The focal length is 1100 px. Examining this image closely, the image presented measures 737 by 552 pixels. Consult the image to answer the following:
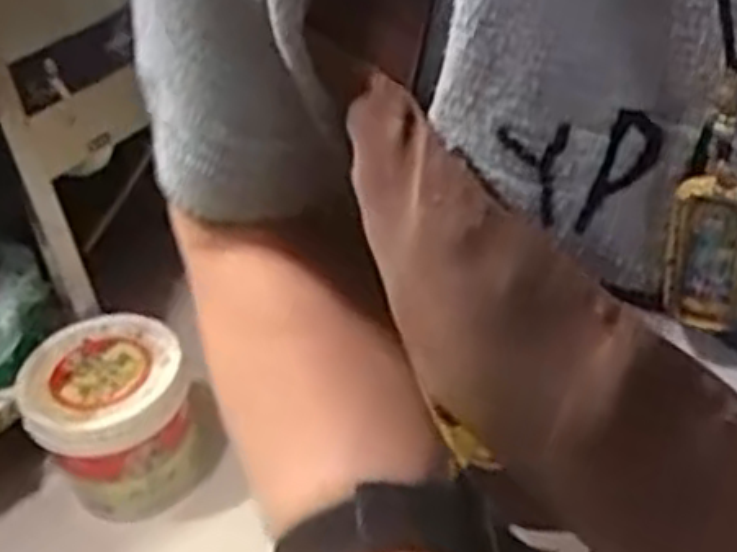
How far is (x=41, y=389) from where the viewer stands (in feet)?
5.175

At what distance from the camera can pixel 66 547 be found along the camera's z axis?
1.688m

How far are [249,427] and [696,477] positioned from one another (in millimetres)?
177

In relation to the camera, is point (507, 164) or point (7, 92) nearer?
point (507, 164)

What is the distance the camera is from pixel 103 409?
153.0cm

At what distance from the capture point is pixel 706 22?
0.751 ft

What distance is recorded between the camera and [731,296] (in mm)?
252

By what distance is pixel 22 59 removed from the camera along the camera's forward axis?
148.3 cm

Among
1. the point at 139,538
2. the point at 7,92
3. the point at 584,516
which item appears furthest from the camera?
the point at 139,538

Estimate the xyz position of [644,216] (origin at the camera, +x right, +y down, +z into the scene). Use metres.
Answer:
(0.065, -0.014, 0.257)

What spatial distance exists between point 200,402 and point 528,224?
4.695ft

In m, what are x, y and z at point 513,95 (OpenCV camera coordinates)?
(0.032, -0.040, 0.243)

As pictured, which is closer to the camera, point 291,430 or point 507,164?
point 507,164

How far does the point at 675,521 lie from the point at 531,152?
10.2cm

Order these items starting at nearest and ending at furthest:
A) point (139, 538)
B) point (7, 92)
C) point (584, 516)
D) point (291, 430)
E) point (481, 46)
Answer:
point (481, 46) → point (584, 516) → point (291, 430) → point (7, 92) → point (139, 538)

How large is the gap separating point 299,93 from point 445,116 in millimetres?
81

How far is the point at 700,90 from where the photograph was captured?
9.43 inches

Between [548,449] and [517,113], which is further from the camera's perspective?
[548,449]

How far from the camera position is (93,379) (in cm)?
158.2

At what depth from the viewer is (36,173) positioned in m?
1.545

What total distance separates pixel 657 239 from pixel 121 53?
4.847 ft

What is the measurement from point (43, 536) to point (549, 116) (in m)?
1.601

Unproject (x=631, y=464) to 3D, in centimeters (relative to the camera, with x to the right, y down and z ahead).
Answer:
(6.5, 4.7, 27.1)
